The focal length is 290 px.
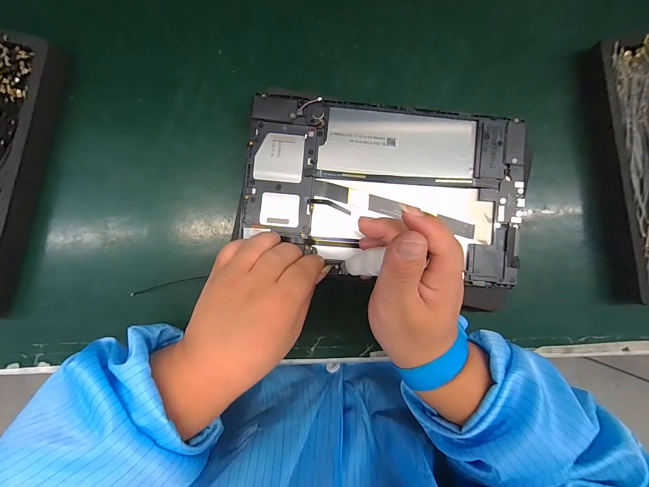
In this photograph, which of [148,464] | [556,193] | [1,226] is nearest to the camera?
[148,464]

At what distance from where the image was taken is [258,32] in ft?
0.90

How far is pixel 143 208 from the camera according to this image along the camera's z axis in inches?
10.53

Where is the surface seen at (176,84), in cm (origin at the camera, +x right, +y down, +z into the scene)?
(-14.1, -15.1, 27.2)

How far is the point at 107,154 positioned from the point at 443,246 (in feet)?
0.98

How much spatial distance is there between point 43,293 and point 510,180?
434 mm

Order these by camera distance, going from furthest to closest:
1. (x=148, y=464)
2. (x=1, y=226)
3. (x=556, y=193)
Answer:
1. (x=556, y=193)
2. (x=1, y=226)
3. (x=148, y=464)

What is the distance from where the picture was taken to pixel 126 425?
160 millimetres

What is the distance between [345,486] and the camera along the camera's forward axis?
0.20 m

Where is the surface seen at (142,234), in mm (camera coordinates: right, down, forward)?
(-170, -8, 268)

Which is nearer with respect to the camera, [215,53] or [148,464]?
[148,464]

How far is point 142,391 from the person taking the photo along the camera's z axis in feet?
0.54

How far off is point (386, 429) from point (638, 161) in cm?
33.9

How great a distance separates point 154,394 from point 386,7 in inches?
14.61

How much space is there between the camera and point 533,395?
17.9 cm

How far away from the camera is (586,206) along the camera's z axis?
0.29 metres

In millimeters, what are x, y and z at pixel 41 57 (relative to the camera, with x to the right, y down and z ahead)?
(-242, -159, 244)

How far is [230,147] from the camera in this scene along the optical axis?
0.902ft

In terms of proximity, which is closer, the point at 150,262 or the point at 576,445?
the point at 576,445

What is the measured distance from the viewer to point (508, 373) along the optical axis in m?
0.19

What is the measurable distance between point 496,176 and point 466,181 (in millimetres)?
27

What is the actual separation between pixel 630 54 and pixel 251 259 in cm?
39.7
